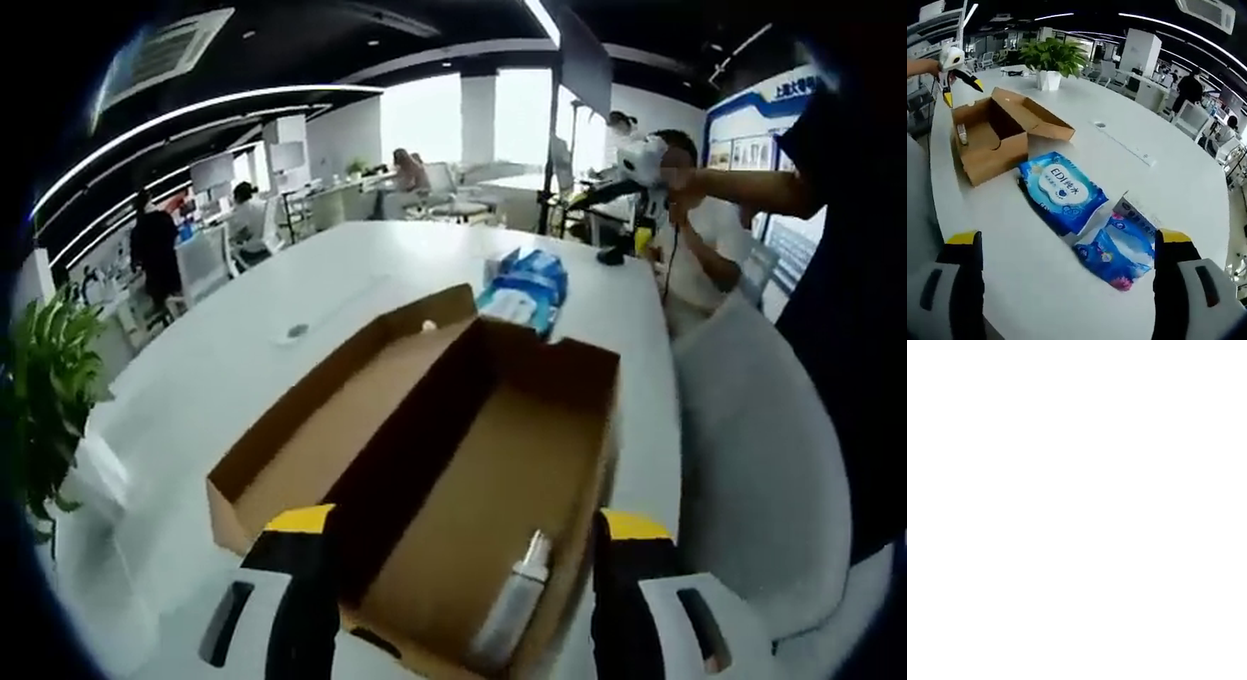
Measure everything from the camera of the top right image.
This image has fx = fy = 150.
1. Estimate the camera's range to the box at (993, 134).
41.6 cm
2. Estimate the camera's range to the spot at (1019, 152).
32.0 cm
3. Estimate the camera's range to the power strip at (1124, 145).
50.0 cm
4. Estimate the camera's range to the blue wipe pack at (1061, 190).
28.3 cm
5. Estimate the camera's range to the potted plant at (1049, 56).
57.6 cm
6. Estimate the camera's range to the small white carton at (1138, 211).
24.9 cm
